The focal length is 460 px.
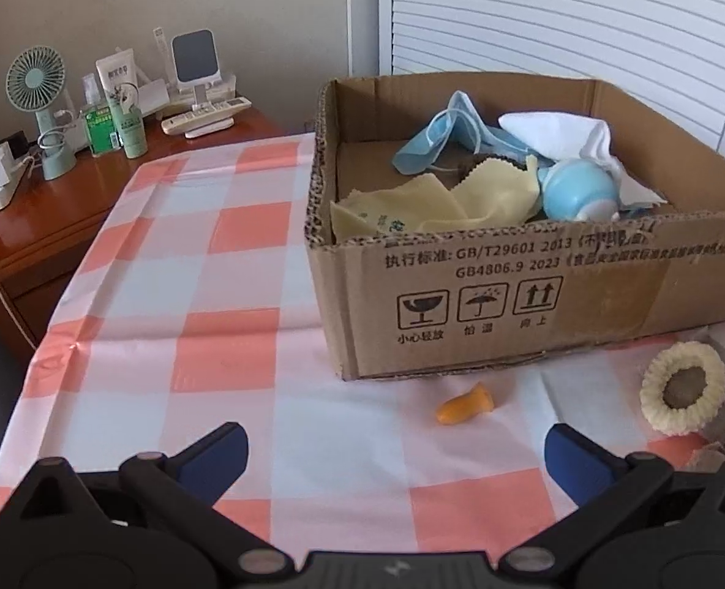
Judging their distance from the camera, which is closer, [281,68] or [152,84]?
[152,84]

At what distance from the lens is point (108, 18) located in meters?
0.626

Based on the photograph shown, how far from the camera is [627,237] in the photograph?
0.160 meters

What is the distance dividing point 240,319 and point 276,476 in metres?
0.096

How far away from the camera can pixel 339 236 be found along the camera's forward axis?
215 millimetres

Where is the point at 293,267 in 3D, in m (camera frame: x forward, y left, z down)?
(0.273, 0.041, -0.016)

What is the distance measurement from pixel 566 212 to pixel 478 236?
0.350 feet

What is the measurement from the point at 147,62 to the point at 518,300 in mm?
850

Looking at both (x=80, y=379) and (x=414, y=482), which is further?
(x=80, y=379)

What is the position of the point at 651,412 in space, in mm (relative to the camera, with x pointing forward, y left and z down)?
(172, -130, 53)

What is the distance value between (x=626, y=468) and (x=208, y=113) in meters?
0.667

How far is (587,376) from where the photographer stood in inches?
7.80

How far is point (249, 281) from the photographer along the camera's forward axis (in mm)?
266

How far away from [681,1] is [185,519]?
0.577 metres

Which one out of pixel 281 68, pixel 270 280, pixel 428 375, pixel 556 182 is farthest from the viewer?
pixel 281 68

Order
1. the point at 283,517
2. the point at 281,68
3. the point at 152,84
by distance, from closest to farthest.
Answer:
the point at 283,517 < the point at 152,84 < the point at 281,68

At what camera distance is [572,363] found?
205mm

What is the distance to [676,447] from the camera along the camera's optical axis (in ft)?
0.536

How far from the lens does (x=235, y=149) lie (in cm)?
41.6

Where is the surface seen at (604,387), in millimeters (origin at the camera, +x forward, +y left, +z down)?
(193, -115, 44)

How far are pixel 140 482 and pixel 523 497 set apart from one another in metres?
0.142

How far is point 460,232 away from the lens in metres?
0.156

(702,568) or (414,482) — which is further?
(414,482)
